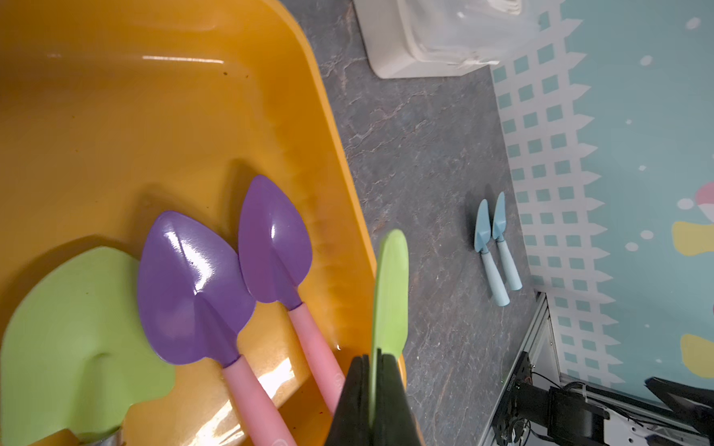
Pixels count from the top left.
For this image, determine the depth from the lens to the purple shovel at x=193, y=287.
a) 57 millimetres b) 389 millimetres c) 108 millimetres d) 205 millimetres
d

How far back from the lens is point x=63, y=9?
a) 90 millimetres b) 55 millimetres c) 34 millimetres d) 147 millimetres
d

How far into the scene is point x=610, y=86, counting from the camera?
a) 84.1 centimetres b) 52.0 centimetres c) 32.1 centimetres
b

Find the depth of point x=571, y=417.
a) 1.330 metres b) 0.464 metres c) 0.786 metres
b

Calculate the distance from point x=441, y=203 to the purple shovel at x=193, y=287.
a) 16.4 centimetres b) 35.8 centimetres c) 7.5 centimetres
b

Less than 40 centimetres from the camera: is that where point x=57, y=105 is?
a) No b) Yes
b

